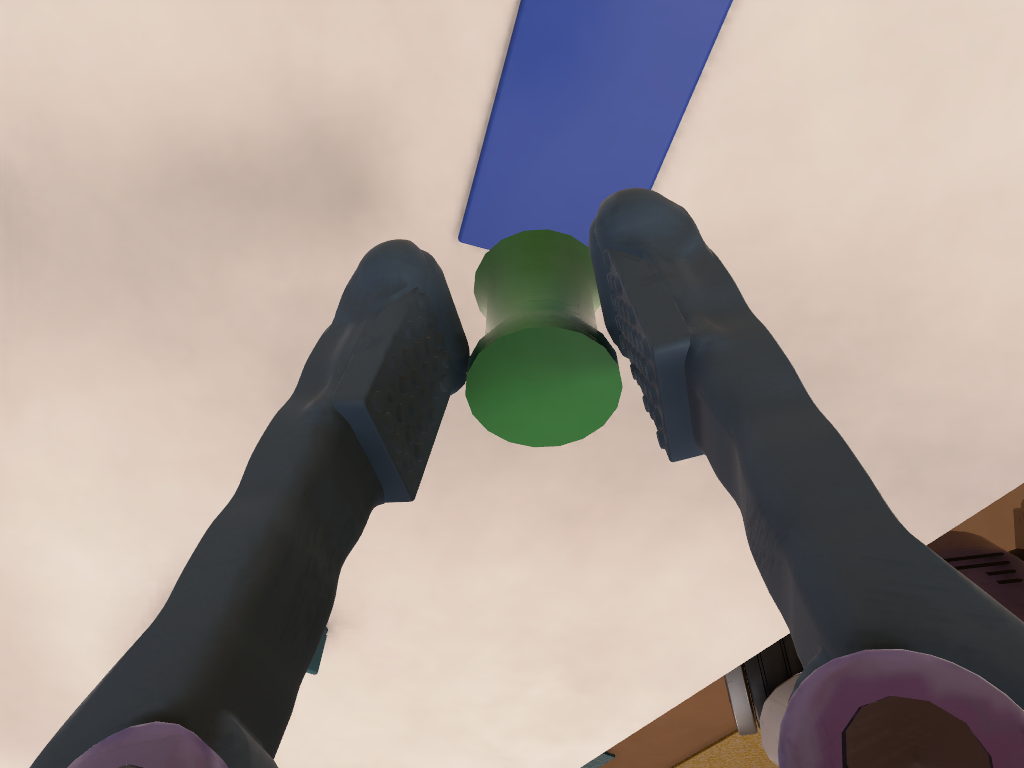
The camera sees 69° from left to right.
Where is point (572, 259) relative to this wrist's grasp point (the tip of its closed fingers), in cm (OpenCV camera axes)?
(1.0, -0.8, 1.4)

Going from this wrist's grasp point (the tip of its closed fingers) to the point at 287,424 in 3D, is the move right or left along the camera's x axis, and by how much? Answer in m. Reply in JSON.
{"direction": "left", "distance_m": 0.034}

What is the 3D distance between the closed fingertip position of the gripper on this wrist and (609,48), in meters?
0.098

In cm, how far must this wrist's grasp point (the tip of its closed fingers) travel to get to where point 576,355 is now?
1.7

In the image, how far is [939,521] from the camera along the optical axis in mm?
316

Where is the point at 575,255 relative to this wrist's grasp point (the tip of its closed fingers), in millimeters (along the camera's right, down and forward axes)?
(10, -9, 15)

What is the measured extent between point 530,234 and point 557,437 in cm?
4.2

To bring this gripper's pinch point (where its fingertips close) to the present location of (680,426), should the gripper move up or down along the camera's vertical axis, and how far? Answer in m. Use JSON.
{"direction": "down", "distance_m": 0.023}

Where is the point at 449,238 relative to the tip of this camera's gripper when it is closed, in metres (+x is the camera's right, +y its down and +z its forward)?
(-0.022, -0.029, 0.103)

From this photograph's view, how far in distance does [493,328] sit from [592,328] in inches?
0.76

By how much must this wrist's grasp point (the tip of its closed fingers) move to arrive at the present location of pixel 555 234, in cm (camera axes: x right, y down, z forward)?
(0.6, -1.3, 1.5)

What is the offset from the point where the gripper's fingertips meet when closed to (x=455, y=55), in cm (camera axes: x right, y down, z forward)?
(-1.8, -7.2, 6.7)

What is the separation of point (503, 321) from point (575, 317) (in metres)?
0.013

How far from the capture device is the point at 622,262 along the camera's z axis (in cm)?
11.3

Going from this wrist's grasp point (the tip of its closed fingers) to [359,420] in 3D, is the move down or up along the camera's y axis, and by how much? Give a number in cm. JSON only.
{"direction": "down", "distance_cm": 2.2}

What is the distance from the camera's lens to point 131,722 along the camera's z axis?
73mm

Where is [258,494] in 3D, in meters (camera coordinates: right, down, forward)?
(-0.033, 0.014, 0.096)

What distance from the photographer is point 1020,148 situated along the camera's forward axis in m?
0.213

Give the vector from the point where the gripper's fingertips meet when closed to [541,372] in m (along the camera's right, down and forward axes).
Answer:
(0.003, 0.015, -0.005)

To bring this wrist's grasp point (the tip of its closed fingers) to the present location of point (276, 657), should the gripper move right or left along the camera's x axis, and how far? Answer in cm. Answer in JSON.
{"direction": "left", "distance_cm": 3.0}
